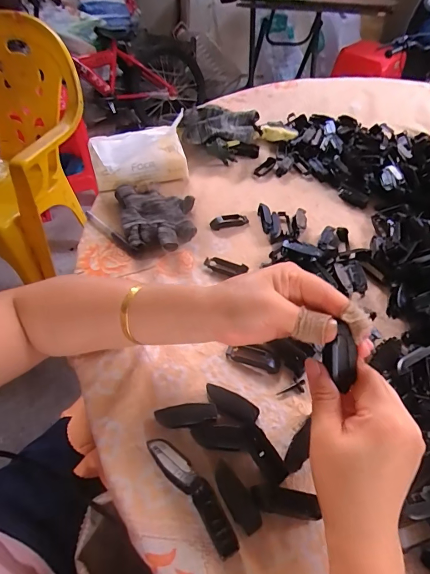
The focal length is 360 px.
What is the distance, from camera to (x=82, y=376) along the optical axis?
353 mm

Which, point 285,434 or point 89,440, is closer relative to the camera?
point 285,434

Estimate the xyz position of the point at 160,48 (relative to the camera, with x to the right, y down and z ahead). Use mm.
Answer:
(-273, -1200, 1804)

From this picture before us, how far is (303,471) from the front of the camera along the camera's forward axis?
0.309m

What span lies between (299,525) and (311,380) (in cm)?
12.3

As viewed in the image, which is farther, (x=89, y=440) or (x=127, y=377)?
(x=89, y=440)

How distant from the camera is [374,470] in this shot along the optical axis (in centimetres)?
21.9

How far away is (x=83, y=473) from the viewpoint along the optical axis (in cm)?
49.5

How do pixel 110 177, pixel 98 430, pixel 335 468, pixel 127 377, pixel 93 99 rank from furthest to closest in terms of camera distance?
pixel 93 99
pixel 110 177
pixel 127 377
pixel 98 430
pixel 335 468

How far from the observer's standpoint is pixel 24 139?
1142 millimetres

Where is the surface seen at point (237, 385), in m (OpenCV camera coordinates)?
(0.023, 0.098, 0.358)

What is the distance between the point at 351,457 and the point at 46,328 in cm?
27.3

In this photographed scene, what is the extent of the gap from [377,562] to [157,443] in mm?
176

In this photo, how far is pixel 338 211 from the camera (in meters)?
0.540

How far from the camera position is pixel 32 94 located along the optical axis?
1.033 m

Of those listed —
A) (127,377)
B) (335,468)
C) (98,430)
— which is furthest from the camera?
(127,377)

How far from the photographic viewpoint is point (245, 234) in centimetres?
49.7

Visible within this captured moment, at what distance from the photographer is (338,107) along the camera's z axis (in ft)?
2.540

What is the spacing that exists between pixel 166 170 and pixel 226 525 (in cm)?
45.3

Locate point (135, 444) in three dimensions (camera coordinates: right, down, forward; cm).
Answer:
(-7.1, 14.0, 32.0)

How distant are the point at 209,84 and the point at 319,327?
2.546m

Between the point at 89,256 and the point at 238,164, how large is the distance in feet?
0.969

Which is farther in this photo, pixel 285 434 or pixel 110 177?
pixel 110 177
